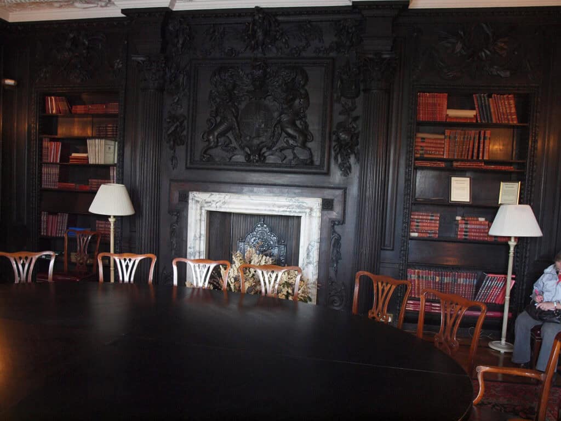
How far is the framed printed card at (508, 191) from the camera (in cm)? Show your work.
Endpoints: (509, 181), (509, 204)
True size ≈ 22.2 cm
Size in the image = 204 − 181 = 23 px
Focal length ≈ 410 px
Depth = focal length × true size / size in the image = 410 × 22.2 / 23 = 395.7 cm
